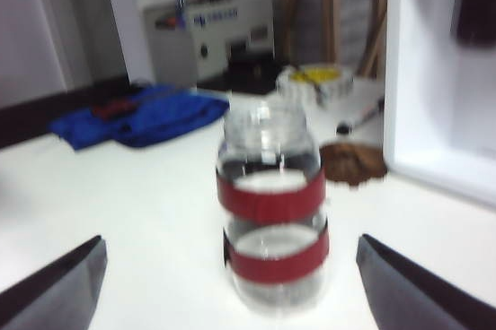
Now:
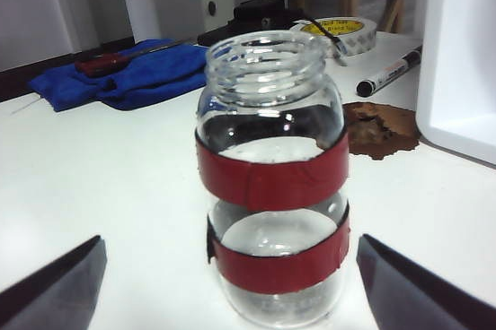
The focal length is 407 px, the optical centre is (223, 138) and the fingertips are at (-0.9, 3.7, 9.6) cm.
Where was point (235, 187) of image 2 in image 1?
[246, 208]
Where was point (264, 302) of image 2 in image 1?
[268, 294]
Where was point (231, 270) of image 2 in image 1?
[242, 269]
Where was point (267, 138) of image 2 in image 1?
[267, 173]
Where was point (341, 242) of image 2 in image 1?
[322, 246]
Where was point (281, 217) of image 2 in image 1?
[279, 229]
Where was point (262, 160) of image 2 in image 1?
[264, 188]
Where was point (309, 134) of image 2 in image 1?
[297, 170]
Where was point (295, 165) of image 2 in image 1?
[287, 192]
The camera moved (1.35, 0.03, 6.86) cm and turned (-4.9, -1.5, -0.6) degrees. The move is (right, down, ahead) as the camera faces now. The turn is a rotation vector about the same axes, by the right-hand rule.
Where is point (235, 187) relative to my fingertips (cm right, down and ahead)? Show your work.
Same point in image 1: (246, 208)
Lens distortion: small
Corrected for the turn = (246, 208) rotated by (4.9, 1.5, 0.6) degrees = (256, 173)
Parallax in x = 256 - 235 = 21 px
Pixels from centre = 256 - 223 = 33 px
Depth = (focal length * move right - pixels from centre * move ahead) / parallax = (407 * 1.35 - 33 * 6.86) / 21 = (549.45 - 226.38) / 21 = 323.07 / 21 = 15.4 cm
Right of the camera = (x - centre x) * depth / focal length = (235 - 223) * 15.4 / 407 = 0.5 cm
Down from the camera = (y - centre y) * depth / focal length = (187 - 138) * 15.4 / 407 = 1.9 cm
From the fingertips = (right, down, depth) - fingertips = (0.5, 1.9, 15.4) - (-0.9, 3.7, 9.6) = (1.4, -1.8, 5.8) cm
Would the fingertips close on that exact spot? no
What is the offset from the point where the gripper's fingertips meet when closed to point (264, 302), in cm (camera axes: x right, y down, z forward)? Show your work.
Same point in image 1: (268, 294)
Lens distortion: small
Corrected for the turn = (268, 294) rotated by (4.9, 1.5, 0.6) degrees = (276, 256)
Parallax in y = 256 - 302 = -46 px
Pixels from centre = 256 - 138 = 118 px
Depth = (focal length * move down - pixels from centre * move ahead) / parallax = (407 * 0.03 - 118 * 6.86) / (-46) = (12.21 - 809.48) / (-46) = -797.27 / (-46) = 17.3 cm
Right of the camera = (x - centre x) * depth / focal length = (264 - 223) * 17.3 / 407 = 1.7 cm
Down from the camera = (y - centre y) * depth / focal length = (302 - 138) * 17.3 / 407 = 7.0 cm
From the fingertips = (right, down, depth) - fingertips = (1.7, 7.0, 17.3) - (-0.9, 3.7, 9.6) = (2.6, 3.3, 7.7) cm
Would the fingertips close on that exact spot? no
